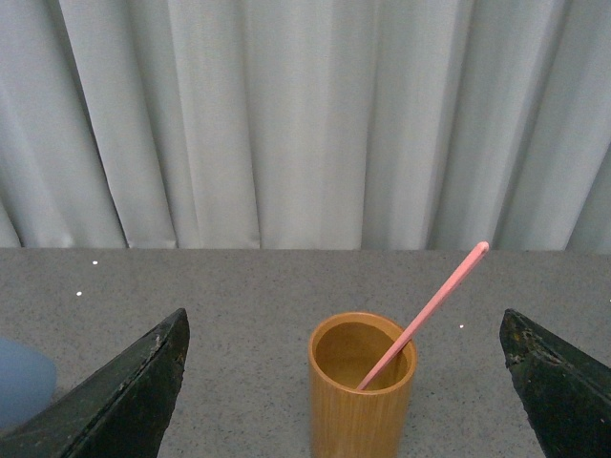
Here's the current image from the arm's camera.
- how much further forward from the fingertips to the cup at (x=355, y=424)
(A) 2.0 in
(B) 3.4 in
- B
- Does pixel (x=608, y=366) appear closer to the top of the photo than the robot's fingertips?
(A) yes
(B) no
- B
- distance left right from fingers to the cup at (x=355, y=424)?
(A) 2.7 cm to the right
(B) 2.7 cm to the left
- A
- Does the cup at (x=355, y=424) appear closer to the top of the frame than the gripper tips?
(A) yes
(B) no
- B
